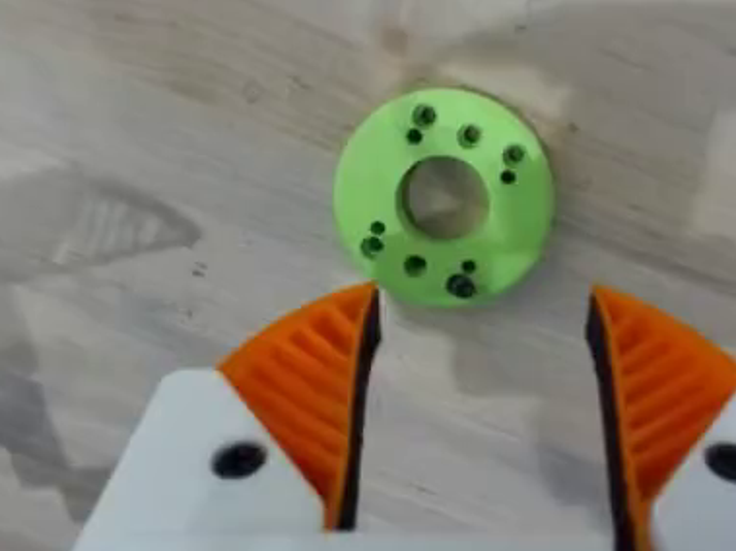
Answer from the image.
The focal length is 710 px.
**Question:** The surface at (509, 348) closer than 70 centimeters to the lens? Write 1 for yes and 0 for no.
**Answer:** 1

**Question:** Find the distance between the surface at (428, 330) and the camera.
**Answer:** The depth is 31.9 centimeters.

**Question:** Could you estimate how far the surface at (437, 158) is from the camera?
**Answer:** It's roughly 29.5 centimeters from the lens.

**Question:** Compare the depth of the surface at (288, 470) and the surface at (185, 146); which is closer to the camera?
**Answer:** The surface at (288, 470), by the look of it.

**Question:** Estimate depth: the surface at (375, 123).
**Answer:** About 28.3 centimeters from the camera.

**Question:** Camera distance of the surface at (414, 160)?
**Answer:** Somewhere near 28.2 centimeters.

